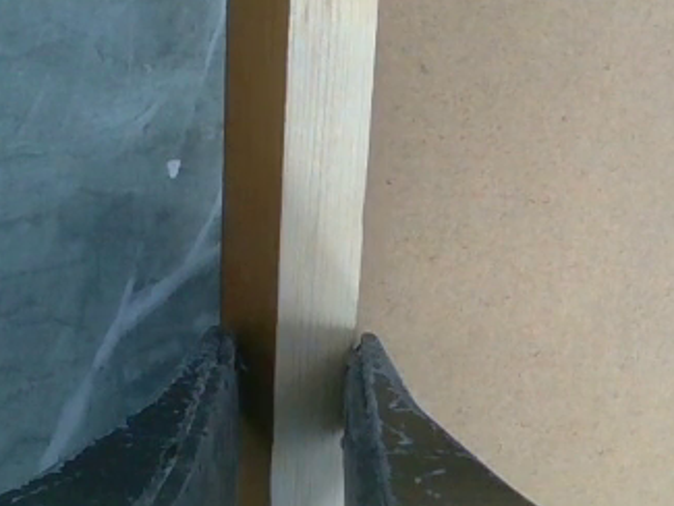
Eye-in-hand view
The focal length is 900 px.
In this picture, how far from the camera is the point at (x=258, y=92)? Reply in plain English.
13.3cm or so.
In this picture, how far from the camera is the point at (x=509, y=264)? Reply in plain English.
17.1cm.
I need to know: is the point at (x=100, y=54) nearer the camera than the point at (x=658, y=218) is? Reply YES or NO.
YES
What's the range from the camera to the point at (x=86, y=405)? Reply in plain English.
Maybe 14.4cm.
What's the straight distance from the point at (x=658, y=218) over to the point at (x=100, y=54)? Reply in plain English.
Just about 12.1cm.
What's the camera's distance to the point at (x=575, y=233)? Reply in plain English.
17.8cm.
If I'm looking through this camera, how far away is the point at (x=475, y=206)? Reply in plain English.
About 16.2cm.
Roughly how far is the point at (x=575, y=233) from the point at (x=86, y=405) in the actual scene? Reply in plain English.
~9.8cm
